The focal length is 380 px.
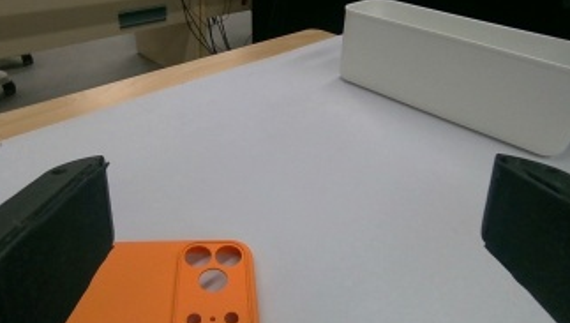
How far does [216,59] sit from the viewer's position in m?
0.60

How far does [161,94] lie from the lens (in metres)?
0.44

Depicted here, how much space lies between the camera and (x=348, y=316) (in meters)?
0.23

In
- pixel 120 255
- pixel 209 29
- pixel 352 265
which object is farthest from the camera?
pixel 209 29

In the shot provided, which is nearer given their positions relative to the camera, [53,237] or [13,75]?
[53,237]

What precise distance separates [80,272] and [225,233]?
20.5 centimetres

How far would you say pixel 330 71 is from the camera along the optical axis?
0.54 metres

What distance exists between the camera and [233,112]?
1.390 feet

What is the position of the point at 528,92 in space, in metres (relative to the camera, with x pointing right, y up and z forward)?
(0.231, 0.066, 0.379)

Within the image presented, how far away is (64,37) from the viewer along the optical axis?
4.233ft

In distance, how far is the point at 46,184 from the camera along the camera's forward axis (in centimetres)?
7.0

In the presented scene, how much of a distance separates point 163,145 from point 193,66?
24.9cm

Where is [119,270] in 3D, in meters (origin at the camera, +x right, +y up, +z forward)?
(-0.101, -0.066, 0.227)

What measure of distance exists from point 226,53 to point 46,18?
0.98 meters

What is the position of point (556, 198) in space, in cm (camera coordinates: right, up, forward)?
(5.0, -0.7, 7.4)

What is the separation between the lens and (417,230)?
30.2 centimetres

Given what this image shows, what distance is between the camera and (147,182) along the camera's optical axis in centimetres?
31.2

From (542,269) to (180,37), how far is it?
188.0 centimetres

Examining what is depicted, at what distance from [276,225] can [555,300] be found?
0.22m

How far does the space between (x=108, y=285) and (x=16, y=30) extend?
4.381 ft

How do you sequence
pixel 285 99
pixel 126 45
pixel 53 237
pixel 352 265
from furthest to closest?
pixel 126 45 → pixel 285 99 → pixel 352 265 → pixel 53 237

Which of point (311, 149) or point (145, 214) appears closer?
point (145, 214)

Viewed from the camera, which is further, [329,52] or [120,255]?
[329,52]
